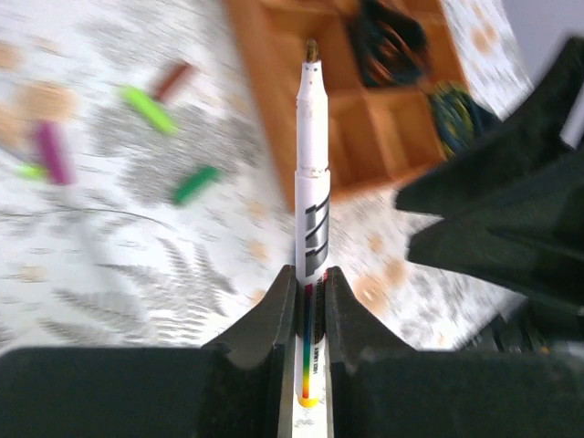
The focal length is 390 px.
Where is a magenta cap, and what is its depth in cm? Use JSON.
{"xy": [54, 157], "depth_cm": 25.8}
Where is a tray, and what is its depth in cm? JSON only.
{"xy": [269, 40], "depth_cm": 31.8}
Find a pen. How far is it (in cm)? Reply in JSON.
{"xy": [312, 173], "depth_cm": 10.6}
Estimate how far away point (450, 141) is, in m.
0.414
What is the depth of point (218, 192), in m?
0.323
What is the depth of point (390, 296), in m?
0.405
